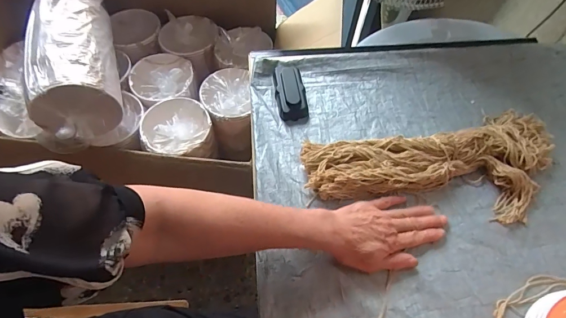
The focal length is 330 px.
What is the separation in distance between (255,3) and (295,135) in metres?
0.58

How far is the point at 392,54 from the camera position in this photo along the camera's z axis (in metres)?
0.65

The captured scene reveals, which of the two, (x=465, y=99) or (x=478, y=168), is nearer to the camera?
(x=478, y=168)

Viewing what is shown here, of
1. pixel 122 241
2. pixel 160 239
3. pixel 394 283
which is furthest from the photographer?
pixel 394 283

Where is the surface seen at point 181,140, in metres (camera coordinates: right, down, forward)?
(-0.232, -0.043, 0.766)

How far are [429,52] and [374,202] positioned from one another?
0.35 m

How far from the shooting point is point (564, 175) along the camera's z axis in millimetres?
532

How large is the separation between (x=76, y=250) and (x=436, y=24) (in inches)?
30.85

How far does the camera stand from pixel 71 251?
0.25m

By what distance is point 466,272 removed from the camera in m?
0.46

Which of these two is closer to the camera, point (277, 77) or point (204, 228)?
point (204, 228)

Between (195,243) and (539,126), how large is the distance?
0.58 meters

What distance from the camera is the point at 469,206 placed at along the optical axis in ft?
1.65

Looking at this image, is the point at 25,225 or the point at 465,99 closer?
the point at 25,225

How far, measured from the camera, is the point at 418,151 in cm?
51.2

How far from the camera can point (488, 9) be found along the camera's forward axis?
100.4cm

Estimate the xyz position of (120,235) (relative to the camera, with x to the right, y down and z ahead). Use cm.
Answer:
(-13.8, 6.5, 28.4)

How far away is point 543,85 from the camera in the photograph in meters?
0.62

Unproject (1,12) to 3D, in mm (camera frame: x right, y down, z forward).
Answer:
(-671, -349, 796)

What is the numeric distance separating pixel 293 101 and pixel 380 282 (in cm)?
30.9

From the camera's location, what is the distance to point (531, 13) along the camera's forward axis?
2.758 ft

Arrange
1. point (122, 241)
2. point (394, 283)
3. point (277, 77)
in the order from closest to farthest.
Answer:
point (122, 241) → point (394, 283) → point (277, 77)

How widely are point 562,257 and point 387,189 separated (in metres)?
0.26
